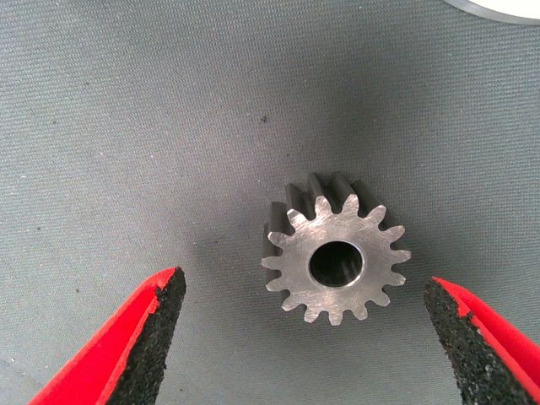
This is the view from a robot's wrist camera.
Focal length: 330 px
the depth at point (461, 198)? Roughly is fine.
Roughly 0.11 meters
What's the depth of point (411, 133) in this frame? Roughly is fine.
Roughly 0.10 meters
Find the depth of point (449, 146). Roughly is fine.
Roughly 0.11 meters
